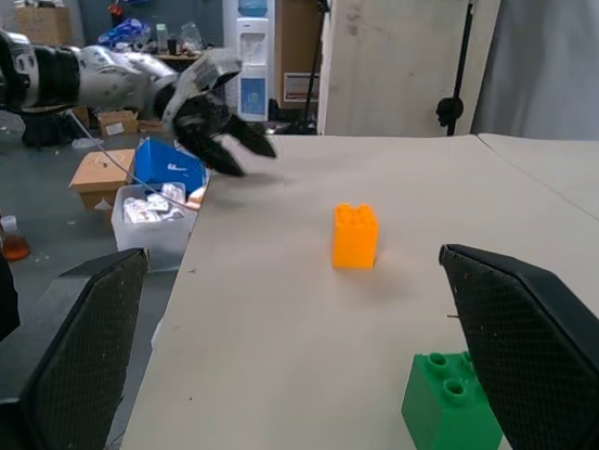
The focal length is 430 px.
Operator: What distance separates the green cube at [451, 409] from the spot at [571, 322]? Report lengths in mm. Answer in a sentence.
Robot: The green cube at [451, 409] and the spot at [571, 322] sit about 126 millimeters from each other.
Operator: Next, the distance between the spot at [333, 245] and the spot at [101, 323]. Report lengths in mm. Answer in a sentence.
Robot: Measured point to point, the spot at [333, 245] and the spot at [101, 323] are 269 millimeters apart.
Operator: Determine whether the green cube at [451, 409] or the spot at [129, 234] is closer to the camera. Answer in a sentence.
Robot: Looking at the green cube at [451, 409] and the spot at [129, 234], the camera sits closer to the green cube at [451, 409].
